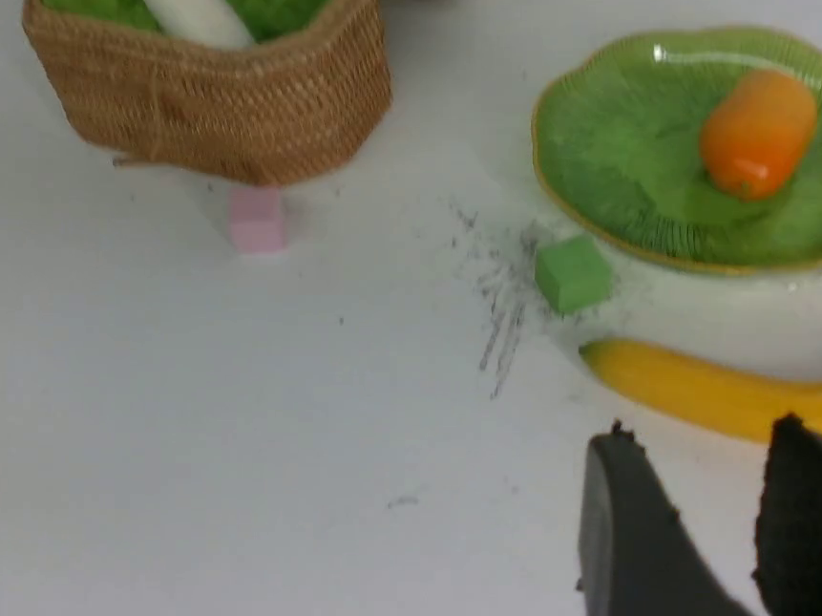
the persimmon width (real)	0.062 m
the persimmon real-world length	0.093 m
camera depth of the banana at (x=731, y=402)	0.466 m
